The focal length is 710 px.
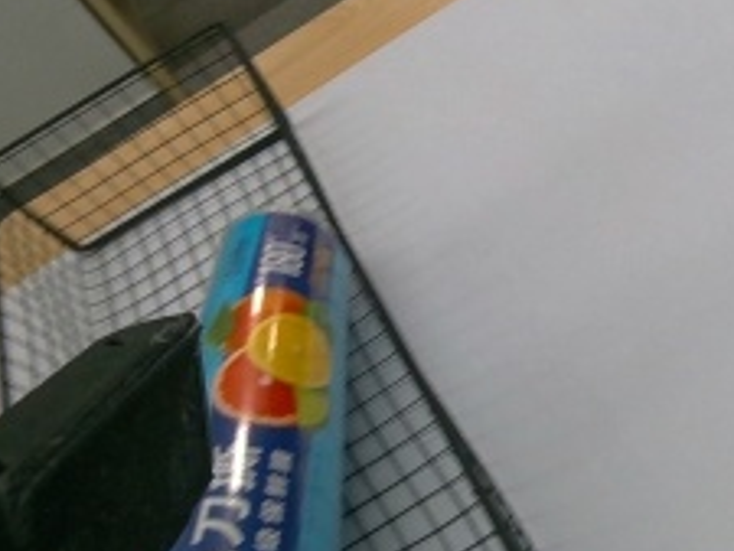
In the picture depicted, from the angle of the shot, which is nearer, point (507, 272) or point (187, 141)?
point (507, 272)

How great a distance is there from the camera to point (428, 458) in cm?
28.5

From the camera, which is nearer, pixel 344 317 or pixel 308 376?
pixel 308 376

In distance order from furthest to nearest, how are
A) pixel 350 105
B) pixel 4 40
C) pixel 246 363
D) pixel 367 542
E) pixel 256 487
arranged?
pixel 4 40
pixel 350 105
pixel 367 542
pixel 246 363
pixel 256 487

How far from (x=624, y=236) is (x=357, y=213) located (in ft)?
0.447

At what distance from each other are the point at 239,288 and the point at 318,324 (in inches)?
1.24

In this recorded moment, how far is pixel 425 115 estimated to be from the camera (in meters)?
0.388

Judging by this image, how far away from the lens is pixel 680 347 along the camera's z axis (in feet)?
0.877

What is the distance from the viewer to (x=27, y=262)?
0.443 meters

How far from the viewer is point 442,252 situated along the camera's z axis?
0.337 metres

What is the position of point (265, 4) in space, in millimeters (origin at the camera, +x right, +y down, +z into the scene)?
(-209, -576, 1566)

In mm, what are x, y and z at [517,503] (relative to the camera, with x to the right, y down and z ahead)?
(57, 87, 262)

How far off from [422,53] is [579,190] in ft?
0.470

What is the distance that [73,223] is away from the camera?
43.0 centimetres

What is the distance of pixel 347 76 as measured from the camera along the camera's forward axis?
0.429 m

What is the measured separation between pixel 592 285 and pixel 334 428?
0.426 feet

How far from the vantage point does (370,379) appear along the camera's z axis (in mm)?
314
